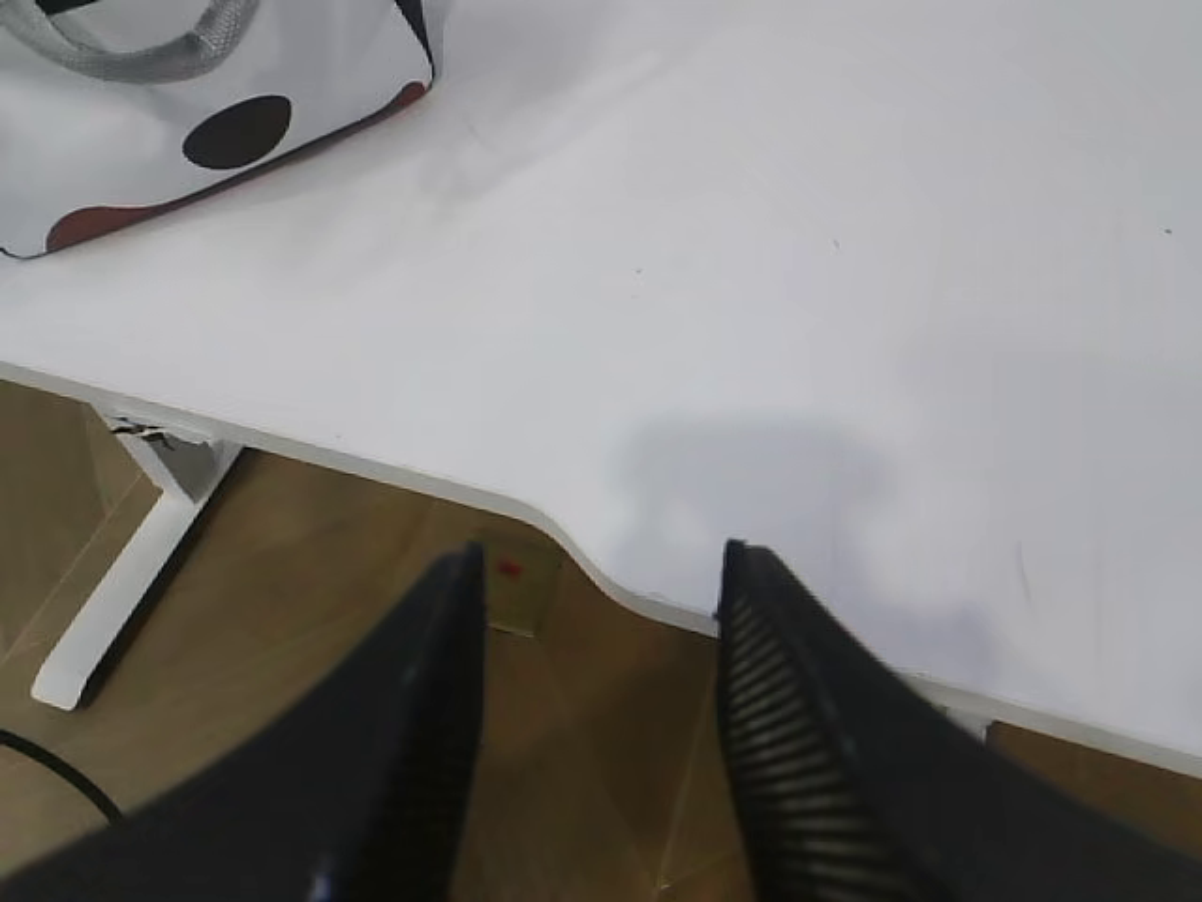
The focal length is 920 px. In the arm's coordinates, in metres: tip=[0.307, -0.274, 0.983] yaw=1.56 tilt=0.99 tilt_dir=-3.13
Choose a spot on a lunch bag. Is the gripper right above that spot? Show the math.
Lunch bag: pixel (209, 115)
Where the gripper would land: (605, 834)
Gap right in the image: about -0.177 m
Gap up in the image: about 0.303 m
Image right, in the arm's axes = (cos(yaw), sin(yaw)) = (cos(1.56), sin(1.56)) = (0.011, 1.000)
Image up, in the arm's axes = (-sin(yaw), cos(yaw)) = (-1.000, 0.011)
Move = gap right * image right + gap up * image up = -0.177 * (0.011, 1.000) + 0.303 * (-1.000, 0.011) = (-0.305, -0.174) m
Goal = tip + move = (0.307, -0.274) + (-0.305, -0.174) = (0.002, -0.448) m
Length of the move = sqrt((-0.305)^2 + (-0.174)^2) = 0.351 m
Lined up (within 0.02 m)? 0.351 >= 0.02, so no
